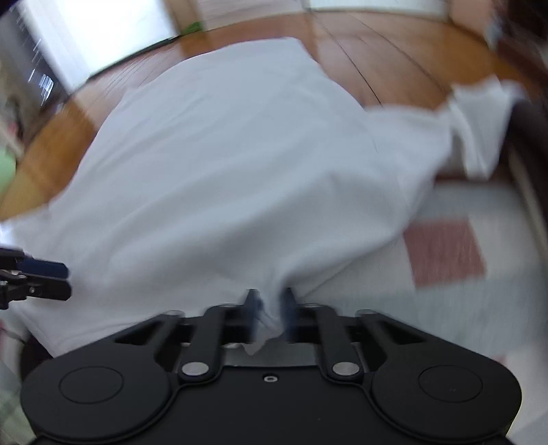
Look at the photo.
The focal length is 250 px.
Which one is more distant from the lens: the pale checked mat near (472, 259) or the wooden floor near (393, 68)? -> wooden floor
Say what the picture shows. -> A rumpled white cloth lies across a wooden floor and a pale checked mat, with black gripper parts at the bottom of the view and another dark device at the left edge.
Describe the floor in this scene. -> The floor is brown wood, partly covered by a pale checked rug or mat.
How big is the depth gap between the spot at pixel (277, 48) and the spot at pixel (272, 74), in meters? -> 0.071
Find the depth of the spot at pixel (204, 105). Answer in meters. -> 0.338
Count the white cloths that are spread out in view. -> One white cloth
